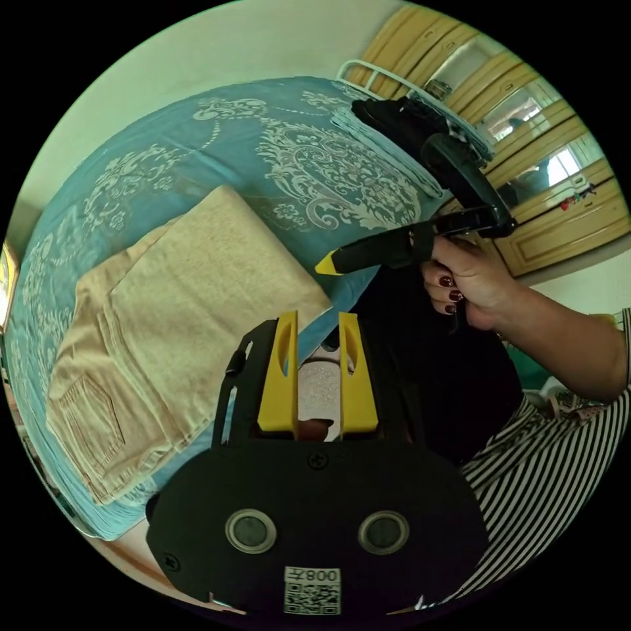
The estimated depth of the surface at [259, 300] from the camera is thirty-nine centimetres.
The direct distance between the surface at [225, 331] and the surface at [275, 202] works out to forty-one centimetres.
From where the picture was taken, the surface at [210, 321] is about thirty-six centimetres away.
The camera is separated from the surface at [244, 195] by forty-six centimetres.
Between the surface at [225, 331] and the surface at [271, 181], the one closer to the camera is the surface at [225, 331].
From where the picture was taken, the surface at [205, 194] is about forty-three centimetres away.
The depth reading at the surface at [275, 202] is forty-eight centimetres.
